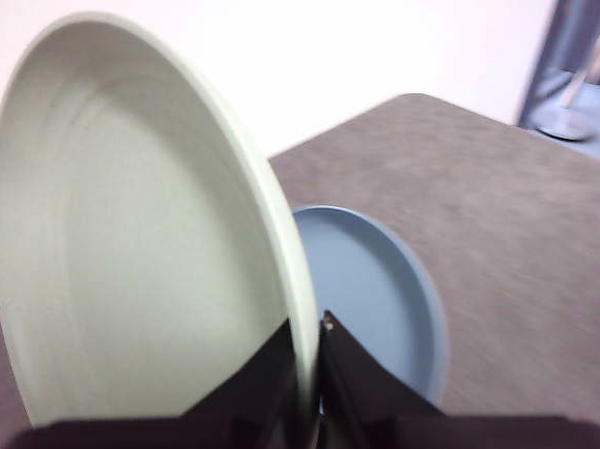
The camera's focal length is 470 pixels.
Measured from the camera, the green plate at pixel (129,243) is 7.5 in away.
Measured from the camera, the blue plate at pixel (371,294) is 14.2 in away.
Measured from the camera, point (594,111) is 99.9 in away.
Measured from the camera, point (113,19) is 5.9 in away.
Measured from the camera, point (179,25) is 21.5 in away.
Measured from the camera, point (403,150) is 30.4 in away.
